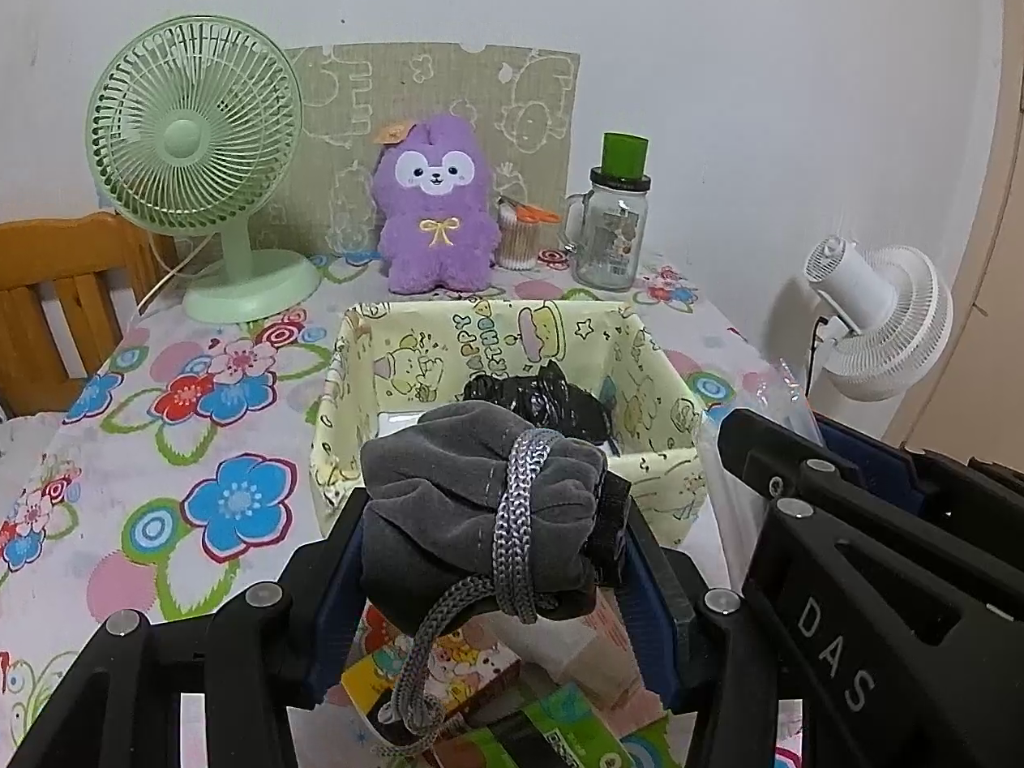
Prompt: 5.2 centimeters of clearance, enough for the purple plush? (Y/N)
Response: N

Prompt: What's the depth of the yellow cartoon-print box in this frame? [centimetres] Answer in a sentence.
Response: Relative to the camera, the yellow cartoon-print box sits at a depth of 33.7 centimeters.

